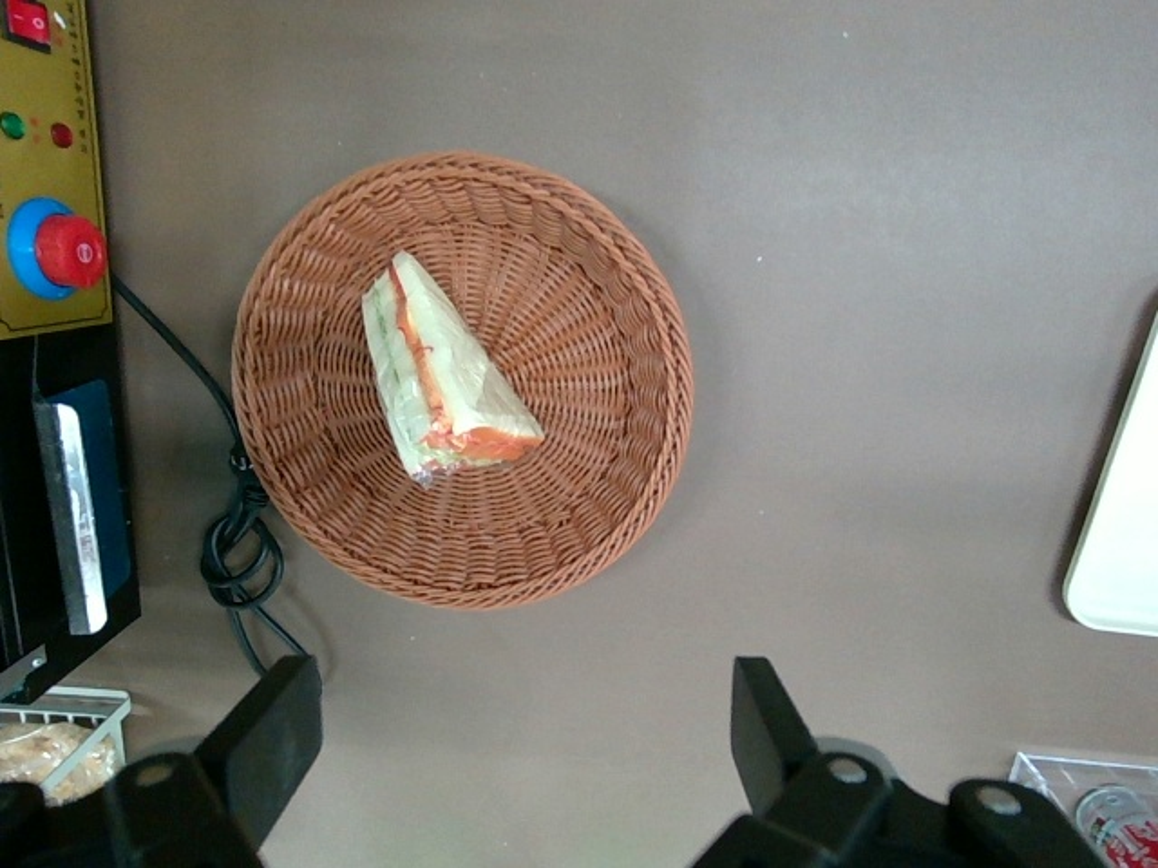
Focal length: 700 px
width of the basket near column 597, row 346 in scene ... 28.9 cm
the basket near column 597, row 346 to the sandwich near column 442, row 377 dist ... 12.4 cm
